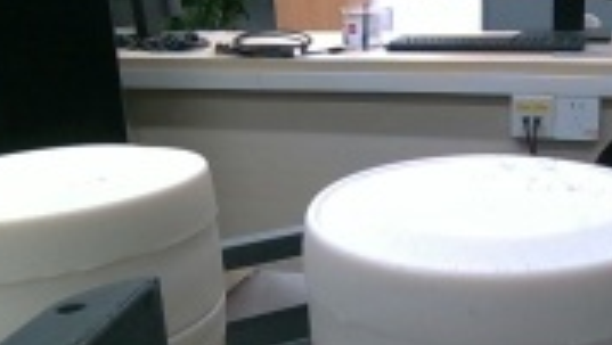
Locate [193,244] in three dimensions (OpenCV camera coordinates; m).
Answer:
(-0.022, 0.015, 0.157)

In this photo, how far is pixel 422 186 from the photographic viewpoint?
0.131 m

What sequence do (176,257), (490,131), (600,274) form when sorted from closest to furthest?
(600,274) → (176,257) → (490,131)

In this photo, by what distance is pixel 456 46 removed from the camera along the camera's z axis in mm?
1643

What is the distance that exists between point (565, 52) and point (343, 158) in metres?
0.532

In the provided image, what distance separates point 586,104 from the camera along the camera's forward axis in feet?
4.662

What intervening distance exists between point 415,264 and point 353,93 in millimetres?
1537

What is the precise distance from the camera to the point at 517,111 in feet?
4.846

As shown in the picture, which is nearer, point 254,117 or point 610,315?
point 610,315

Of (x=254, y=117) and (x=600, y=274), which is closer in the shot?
(x=600, y=274)

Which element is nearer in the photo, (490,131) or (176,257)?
(176,257)

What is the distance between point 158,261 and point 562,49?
5.106ft

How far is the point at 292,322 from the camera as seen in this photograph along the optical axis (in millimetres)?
412

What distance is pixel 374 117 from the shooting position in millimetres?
1620

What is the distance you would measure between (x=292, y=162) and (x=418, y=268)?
1.629 meters

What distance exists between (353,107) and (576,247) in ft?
5.056

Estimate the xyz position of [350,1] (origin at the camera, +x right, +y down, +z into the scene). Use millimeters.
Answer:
(243, -856, 3911)

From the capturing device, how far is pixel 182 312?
15.1 centimetres

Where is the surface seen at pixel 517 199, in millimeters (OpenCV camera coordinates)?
(35, 4, 121)

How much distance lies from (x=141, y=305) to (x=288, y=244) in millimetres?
336

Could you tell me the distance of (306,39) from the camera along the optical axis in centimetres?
175.8

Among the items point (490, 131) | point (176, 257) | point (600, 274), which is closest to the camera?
point (600, 274)

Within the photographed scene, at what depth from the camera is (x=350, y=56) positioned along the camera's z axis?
1.620 meters
